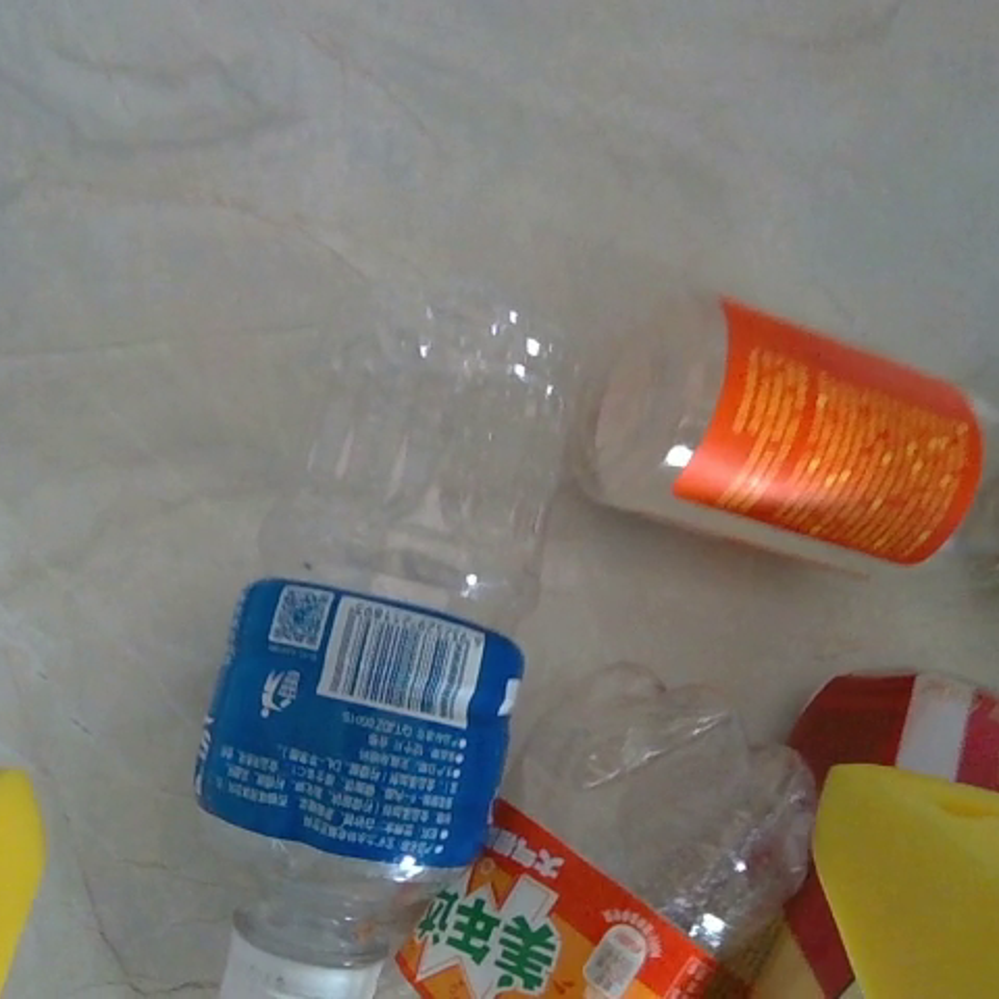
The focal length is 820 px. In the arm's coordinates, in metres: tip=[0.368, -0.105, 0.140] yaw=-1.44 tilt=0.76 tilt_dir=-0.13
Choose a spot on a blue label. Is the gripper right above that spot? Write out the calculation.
Blue label: at (361, 729)
Spot straight below the gripper: (349, 784)
Gap right in the picture ≈ 0.002 m
Gap up in the picture ≈ 0.010 m
Picture right, in the arm's axes = (cos(yaw), sin(yaw)) = (cos(-1.44), sin(-1.44)) = (0.130, -0.991)
Picture up, in the arm's axes = (-sin(yaw), cos(yaw)) = (0.991, 0.130)
Move = gap right × picture right + gap up × picture up = 0.002 × (0.130, -0.991) + 0.010 × (0.991, 0.130) = (0.010, -0.001) m
New position = tip + move = (0.368, -0.105) + (0.010, -0.001) = (0.378, -0.106) m
Length of the move = √(0.010² + (-0.001)²) = 0.010 m
Lined up (within 0.02 m)? 0.010 < 0.02, so yes
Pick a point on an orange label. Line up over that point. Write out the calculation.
Orange label: at (600, 916)
Spot straight below the gripper: (349, 784)
Gap right in the picture ≈ 0.050 m
Gap up in the picture ≈ -0.026 m
Picture right, in the arm's axes = (cos(yaw), sin(yaw)) = (cos(-1.44), sin(-1.44)) = (0.130, -0.991)
Picture up, in the arm's axes = (-sin(yaw), cos(yaw)) = (0.991, 0.130)
Move = gap right × picture right + gap up × picture up = 0.050 × (0.130, -0.991) + (-0.026) × (0.991, 0.130) = (-0.019, -0.053) m
New position = tip + move = (0.368, -0.105) + (-0.019, -0.053) = (0.349, -0.158) m
Length of the move = √((-0.019)² + (-0.053)²) = 0.056 m
Lined up before moving (within 0.02 m)? 0.056 ≥ 0.02, so no
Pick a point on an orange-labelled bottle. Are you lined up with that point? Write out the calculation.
Orange-labelled bottle: at (829, 438)
Spot straight below the gripper: (349, 784)
Gap right in the picture ≈ 0.109 m
Gap up in the picture ≈ 0.073 m
Picture right, in the arm's axes = (cos(yaw), sin(yaw)) = (cos(-1.44), sin(-1.44)) = (0.130, -0.991)
Picture up, in the arm's axes = (-sin(yaw), cos(yaw)) = (0.991, 0.130)
Move = gap right × picture right + gap up × picture up = 0.109 × (0.130, -0.991) + 0.073 × (0.991, 0.130) = (0.087, -0.099) m
New position = tip + move = (0.368, -0.105) + (0.087, -0.099) = (0.455, -0.204) m
Length of the move = √(0.087² + (-0.099)²) = 0.132 m
Lined up (within 0.02 m)? 0.132 ≥ 0.02, so no
